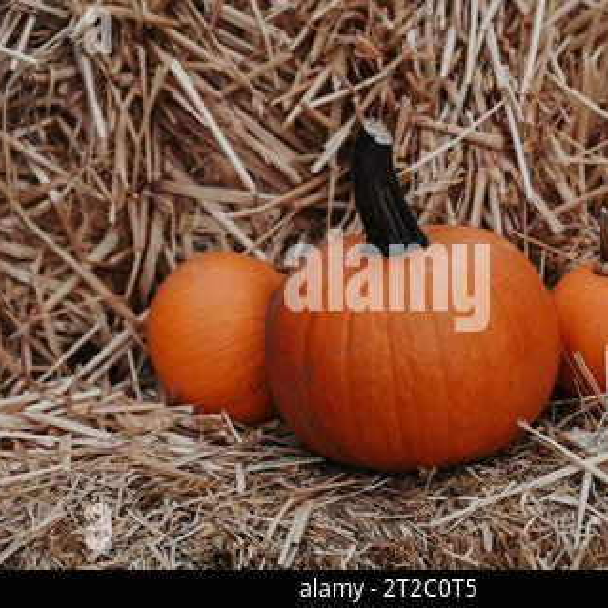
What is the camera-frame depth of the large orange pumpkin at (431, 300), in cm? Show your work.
Edges: (381, 124), (381, 470)
Actual span across the line of sight ≈ 23.1 cm
Span in pixels = 470 - 124 = 346 px
Focal length ≈ 2060 px
Distance from the camera = focal length × actual span / span in pixels = 2060 × 23.1 / 346 = 137.5 cm
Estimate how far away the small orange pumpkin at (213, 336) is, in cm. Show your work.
Edges: (235, 252), (235, 420)
Actual span across the line of sight ≈ 12.1 cm
Span in pixels = 420 - 252 = 168 px
Distance from the camera = focal length × actual span / span in pixels = 2060 × 12.1 / 168 = 148.4 cm
